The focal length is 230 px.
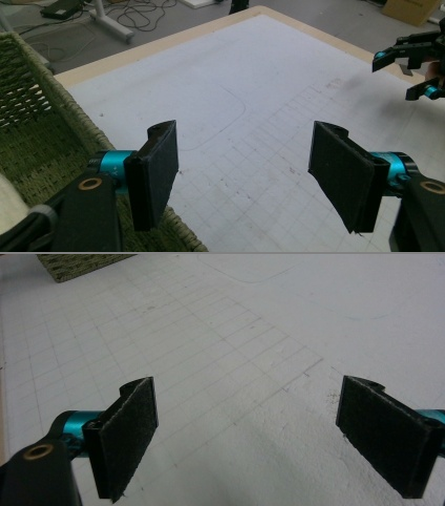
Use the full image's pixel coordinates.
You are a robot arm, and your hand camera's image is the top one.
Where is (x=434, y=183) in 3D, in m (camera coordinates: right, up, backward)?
(0.061, -0.016, -0.065)

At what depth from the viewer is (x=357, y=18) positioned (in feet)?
7.719

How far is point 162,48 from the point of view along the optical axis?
470 millimetres

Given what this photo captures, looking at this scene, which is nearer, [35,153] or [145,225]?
[145,225]

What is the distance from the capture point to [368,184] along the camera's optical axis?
0.067m

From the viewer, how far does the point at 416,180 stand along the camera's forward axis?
2.61 inches

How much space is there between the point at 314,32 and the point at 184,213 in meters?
0.583

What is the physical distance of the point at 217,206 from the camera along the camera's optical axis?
0.261 metres

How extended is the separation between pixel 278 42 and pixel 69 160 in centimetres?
47.8

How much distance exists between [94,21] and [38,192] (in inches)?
77.79

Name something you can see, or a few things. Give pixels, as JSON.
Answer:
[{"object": "basket wall", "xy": [79, 130]}]

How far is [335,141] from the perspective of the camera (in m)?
0.086

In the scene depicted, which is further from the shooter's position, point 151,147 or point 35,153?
point 35,153

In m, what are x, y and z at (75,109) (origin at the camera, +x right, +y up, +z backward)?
(-0.115, 0.013, -0.176)

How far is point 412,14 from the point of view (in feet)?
7.715

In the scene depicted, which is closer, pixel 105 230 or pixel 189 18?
pixel 105 230

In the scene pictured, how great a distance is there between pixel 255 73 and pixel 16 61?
353mm

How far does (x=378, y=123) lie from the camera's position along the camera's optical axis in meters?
0.387
